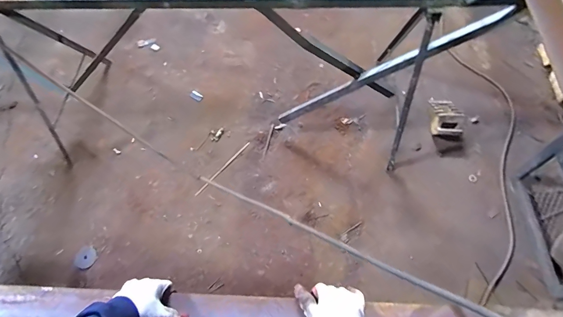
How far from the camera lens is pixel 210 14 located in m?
2.079

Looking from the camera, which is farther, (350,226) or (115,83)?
(115,83)

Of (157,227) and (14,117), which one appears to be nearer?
(157,227)

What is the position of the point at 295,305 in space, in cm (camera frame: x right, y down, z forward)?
(2.6, 26.8, 59.8)

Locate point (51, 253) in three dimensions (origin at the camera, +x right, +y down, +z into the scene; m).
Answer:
(-0.984, 0.404, 1.398)

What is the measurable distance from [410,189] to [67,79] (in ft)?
6.436

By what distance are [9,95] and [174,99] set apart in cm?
85.3

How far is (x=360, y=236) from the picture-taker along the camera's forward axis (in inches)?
56.53

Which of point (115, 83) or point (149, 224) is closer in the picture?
point (149, 224)

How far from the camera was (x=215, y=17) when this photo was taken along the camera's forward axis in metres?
2.100

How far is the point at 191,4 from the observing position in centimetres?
114.2

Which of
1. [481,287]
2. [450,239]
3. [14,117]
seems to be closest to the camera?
[481,287]

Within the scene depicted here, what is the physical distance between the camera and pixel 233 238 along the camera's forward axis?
1.440 meters

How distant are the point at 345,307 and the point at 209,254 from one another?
3.160ft

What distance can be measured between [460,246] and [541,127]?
78.8cm

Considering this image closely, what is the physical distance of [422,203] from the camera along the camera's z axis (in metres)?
1.539

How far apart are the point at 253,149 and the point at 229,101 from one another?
1.104ft

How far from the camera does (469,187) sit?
150.5 centimetres

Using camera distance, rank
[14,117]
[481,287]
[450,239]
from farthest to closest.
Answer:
[14,117] → [450,239] → [481,287]

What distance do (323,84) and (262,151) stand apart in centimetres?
49.8

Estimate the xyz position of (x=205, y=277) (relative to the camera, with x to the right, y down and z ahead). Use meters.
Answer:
(-0.317, 0.496, 1.370)

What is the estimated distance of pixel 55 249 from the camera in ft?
4.606

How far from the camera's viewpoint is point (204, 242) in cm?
143.2
